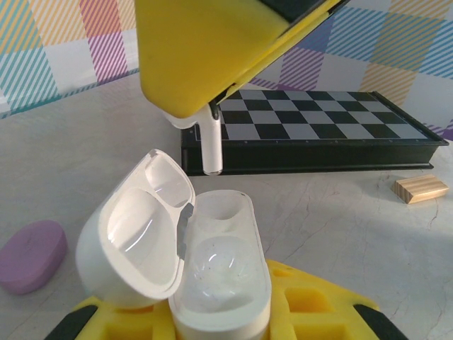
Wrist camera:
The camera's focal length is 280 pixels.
- physical length of the small wooden block at (x=422, y=189) (mm): 65
- the black chessboard at (x=318, y=138) vs the white charging case at (x=221, y=273) nearer camera: white charging case
- the small wooden block at (x=422, y=189) depth (mm): 334
